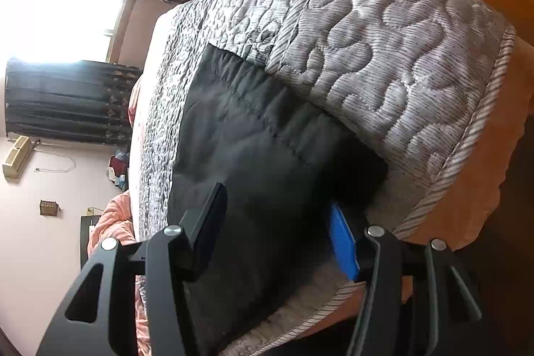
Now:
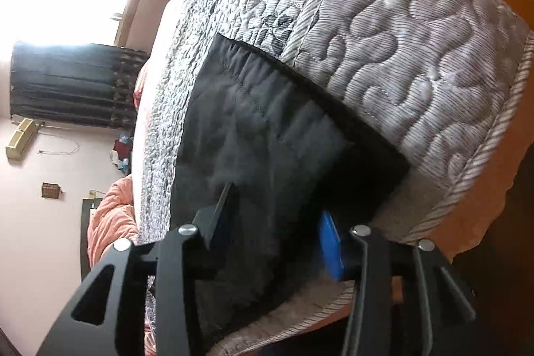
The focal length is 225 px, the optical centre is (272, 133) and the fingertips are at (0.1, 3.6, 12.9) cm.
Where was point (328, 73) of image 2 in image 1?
[308, 84]
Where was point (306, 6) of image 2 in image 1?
[287, 20]
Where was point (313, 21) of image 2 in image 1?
[292, 35]
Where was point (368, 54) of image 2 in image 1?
[344, 64]
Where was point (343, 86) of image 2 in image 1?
[323, 96]
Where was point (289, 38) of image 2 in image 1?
[271, 53]
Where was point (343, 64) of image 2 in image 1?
[322, 75]
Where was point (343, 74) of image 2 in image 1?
[322, 85]
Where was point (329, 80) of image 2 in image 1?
[310, 91]
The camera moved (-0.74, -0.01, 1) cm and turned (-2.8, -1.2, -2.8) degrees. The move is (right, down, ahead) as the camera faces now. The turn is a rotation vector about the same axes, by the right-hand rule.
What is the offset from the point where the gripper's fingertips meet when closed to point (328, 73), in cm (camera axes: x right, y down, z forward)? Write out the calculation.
Match in image 1: (308, 84)
Lens distortion: too large to triangulate
Depth by eye ≈ 15.8 cm
Right of the camera ≈ 4.1 cm
Down from the camera ≈ -4.4 cm
From the fingertips = (right, down, depth) − fingertips = (4.1, -4.4, 15.8) − (0.1, 3.6, 12.9) = (4.0, -8.0, 2.9) cm
Would closing now pinch that exact spot? no
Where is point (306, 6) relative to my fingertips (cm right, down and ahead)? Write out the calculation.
Match in image 1: (287, 20)
Lens distortion: too large to triangulate
Depth by eye ≈ 17.6 cm
Right of the camera ≈ 3.1 cm
Down from the camera ≈ -11.3 cm
From the fingertips = (right, down, depth) − fingertips = (3.1, -11.3, 17.6) − (0.1, 3.6, 12.9) = (3.0, -14.9, 4.7) cm
Would closing now pinch that exact spot? no
